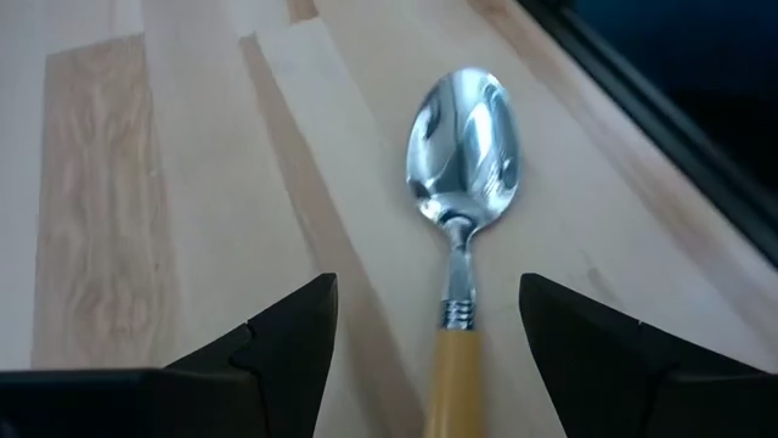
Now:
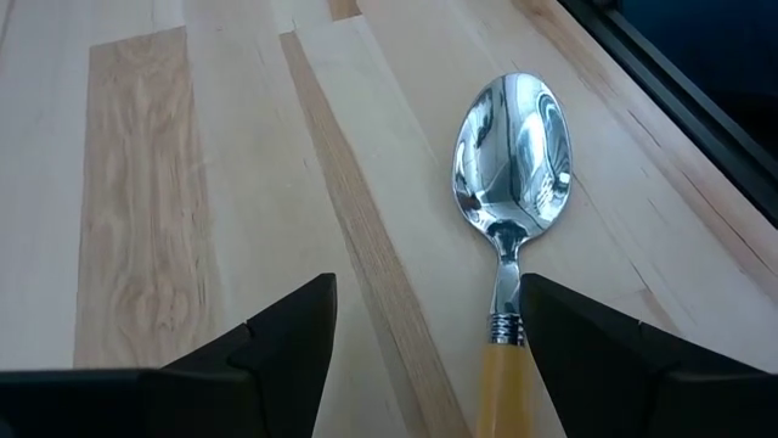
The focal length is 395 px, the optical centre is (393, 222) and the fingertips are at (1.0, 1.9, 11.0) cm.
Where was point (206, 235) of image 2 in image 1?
[165, 240]
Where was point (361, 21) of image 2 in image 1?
[319, 22]
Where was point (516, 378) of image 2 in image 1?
[469, 363]
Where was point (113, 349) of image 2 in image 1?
[71, 354]
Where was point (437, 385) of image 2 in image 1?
[393, 374]
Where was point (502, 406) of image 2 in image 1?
[454, 390]
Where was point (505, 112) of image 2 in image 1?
[452, 104]
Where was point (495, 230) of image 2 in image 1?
[446, 220]
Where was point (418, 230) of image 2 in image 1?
[375, 225]
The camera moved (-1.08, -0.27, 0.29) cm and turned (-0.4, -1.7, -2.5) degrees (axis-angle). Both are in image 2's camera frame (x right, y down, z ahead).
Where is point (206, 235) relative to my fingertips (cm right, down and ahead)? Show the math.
In image 1: (165, 240)
Lens distortion: small
With the camera's turn undone = (165, 240) rotated by (0.4, 1.7, 2.5) degrees = (180, 227)
Shift in x = 180 - 206 = -26 px
Pixels from centre = 180 - 393 = -213 px
Depth = (focal length × move right - pixels from centre × move ahead) / shift = (395 × (-1.08) - (-213) × 0.29) / (-26) = (-426.6 - (-61.77)) / (-26) = -364.83 / (-26) = 14.0 cm
Right of the camera = (x - centre x) × depth / focal length = (206 - 393) × 14.0 / 395 = -6.6 cm
Down from the camera = (y - centre y) × depth / focal length = (235 - 222) × 14.0 / 395 = 0.5 cm
From the fingertips = (right, down, depth) - fingertips = (-6.6, 0.5, 14.0) - (1.0, 1.9, 11.0) = (-7.6, -1.4, 3.0) cm
If I closed now, would that point be between the fingertips? no
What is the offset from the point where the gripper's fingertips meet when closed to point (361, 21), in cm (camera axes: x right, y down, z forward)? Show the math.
In image 1: (319, 22)
Lens distortion: small
With the camera's turn undone = (319, 22) rotated by (0.4, 1.7, 2.5) degrees = (340, 17)
Shift in x = 340 - 361 = -21 px
Pixels from centre = 340 - 393 = -53 px
Depth = (focal length × move right - pixels from centre × move ahead) / shift = (395 × (-1.08) - (-53) × 0.29) / (-21) = (-426.6 - (-15.37)) / (-21) = -411.23 / (-21) = 19.6 cm
Right of the camera = (x - centre x) × depth / focal length = (361 - 393) × 19.6 / 395 = -1.6 cm
Down from the camera = (y - centre y) × depth / focal length = (21 - 222) × 19.6 / 395 = -10.0 cm
From the fingertips = (right, down, depth) - fingertips = (-1.6, -10.0, 19.6) - (1.0, 1.9, 11.0) = (-2.6, -11.9, 8.6) cm
If I closed now, would that point be between the fingertips? no
